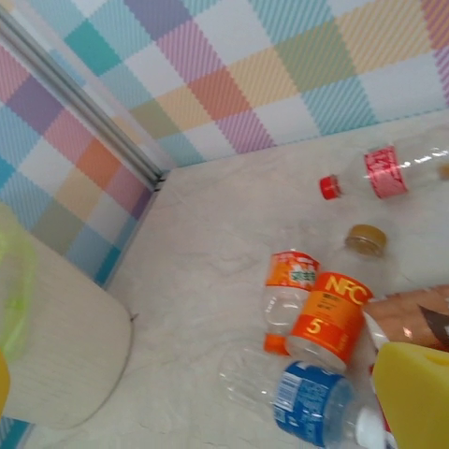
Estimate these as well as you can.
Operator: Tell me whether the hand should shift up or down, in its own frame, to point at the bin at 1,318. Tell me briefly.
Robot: Move the gripper down.
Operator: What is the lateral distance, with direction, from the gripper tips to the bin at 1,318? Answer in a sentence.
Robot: The left/right gap between the gripper fingers and the bin at 1,318 measures 20.8 cm to the left.
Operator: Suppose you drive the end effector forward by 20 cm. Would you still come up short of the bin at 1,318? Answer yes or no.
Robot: Yes.
